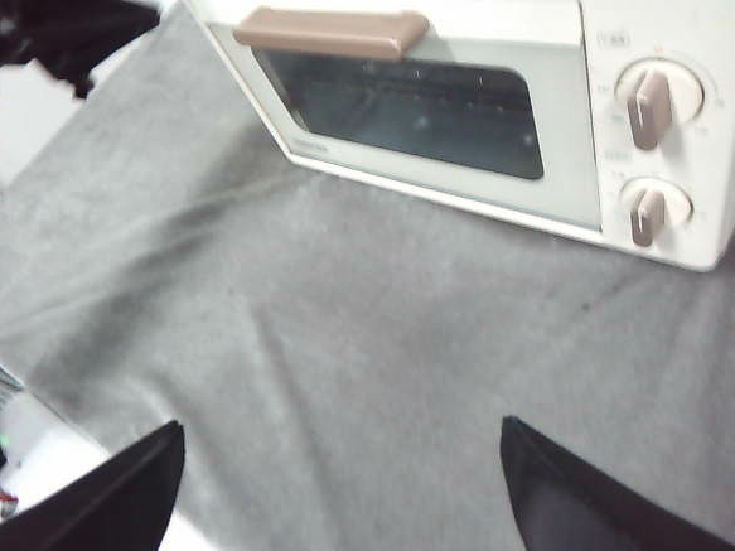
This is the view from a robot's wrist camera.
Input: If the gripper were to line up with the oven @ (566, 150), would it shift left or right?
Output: Right
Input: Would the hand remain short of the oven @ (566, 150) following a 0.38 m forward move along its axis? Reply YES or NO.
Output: NO
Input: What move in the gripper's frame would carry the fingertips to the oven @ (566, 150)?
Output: Right 0.126 m, up 0.035 m, forward 0.224 m
